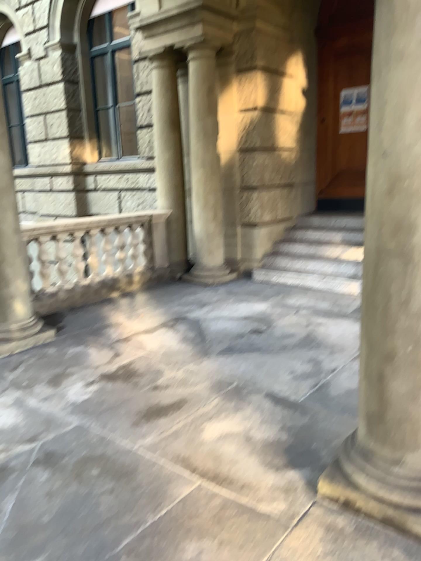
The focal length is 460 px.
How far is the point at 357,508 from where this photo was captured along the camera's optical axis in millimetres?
2012

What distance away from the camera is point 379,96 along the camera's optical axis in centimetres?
177

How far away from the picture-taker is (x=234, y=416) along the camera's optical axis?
2.84 metres

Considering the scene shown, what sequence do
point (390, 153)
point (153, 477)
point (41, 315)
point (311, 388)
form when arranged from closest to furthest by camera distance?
point (390, 153) < point (153, 477) < point (311, 388) < point (41, 315)

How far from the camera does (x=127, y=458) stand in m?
2.46

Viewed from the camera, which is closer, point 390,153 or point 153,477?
point 390,153

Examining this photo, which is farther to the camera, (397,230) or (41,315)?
(41,315)

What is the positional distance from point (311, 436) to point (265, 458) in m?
0.34

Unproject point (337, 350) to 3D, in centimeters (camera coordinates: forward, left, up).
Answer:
(381, -105, -63)

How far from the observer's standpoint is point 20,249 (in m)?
4.19

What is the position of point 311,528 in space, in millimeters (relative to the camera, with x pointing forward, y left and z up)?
(1939, -425, -1060)

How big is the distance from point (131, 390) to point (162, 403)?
0.31 meters

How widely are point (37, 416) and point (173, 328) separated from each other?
5.74ft

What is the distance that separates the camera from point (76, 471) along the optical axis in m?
2.36

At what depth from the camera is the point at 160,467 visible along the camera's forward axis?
2379 mm

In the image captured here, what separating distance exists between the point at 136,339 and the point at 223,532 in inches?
97.1

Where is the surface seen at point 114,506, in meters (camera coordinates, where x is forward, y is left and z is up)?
(2.10, 0.43, -1.05)

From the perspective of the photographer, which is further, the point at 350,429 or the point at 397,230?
the point at 350,429

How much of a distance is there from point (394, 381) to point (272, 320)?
2.69 m

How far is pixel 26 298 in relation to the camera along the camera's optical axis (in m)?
4.27

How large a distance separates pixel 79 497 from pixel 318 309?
3.23 meters

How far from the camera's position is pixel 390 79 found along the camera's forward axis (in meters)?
1.71

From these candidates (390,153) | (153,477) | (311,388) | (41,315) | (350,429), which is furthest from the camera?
(41,315)
